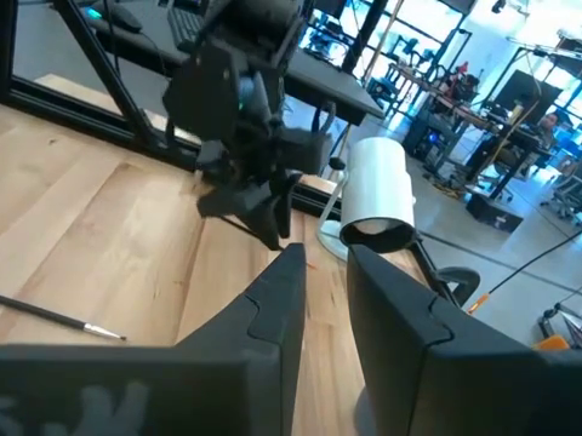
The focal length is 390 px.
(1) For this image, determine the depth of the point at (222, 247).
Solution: I'd say 502 millimeters.
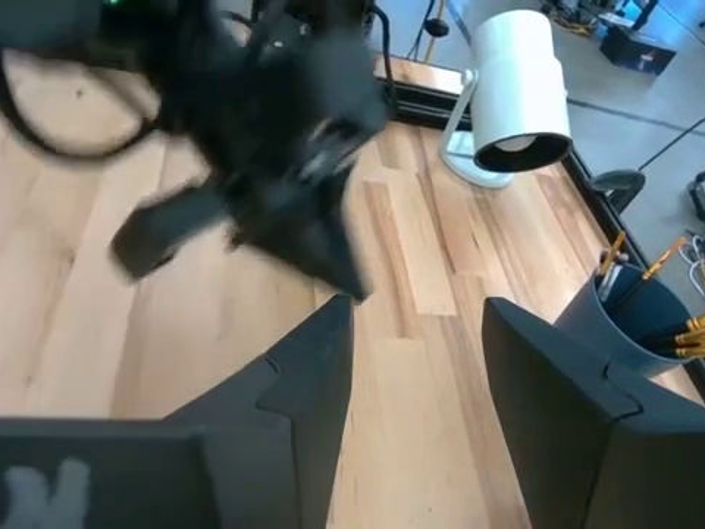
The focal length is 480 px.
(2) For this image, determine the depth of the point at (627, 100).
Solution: I'd say 3246 millimeters.
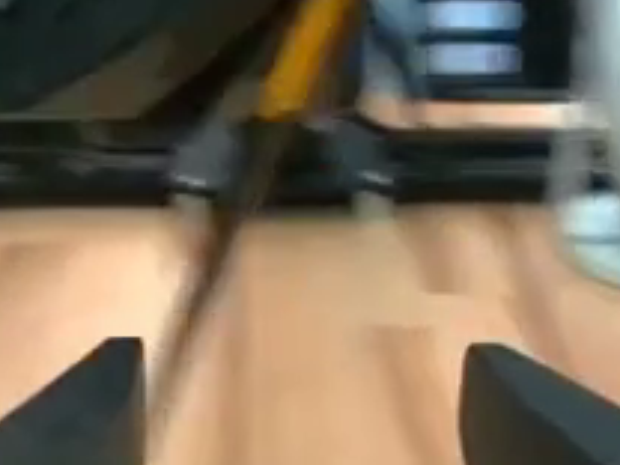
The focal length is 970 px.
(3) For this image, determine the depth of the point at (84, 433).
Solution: I'd say 82 millimeters.
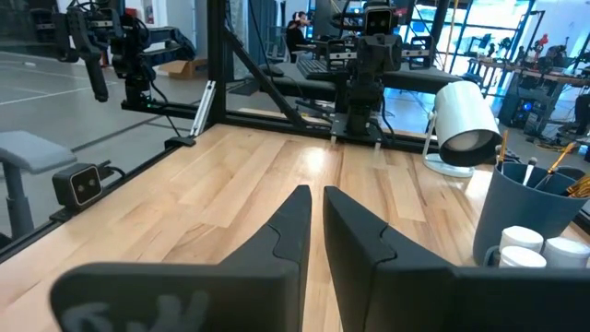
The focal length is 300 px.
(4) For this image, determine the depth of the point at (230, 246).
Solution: I'd say 357 millimeters.
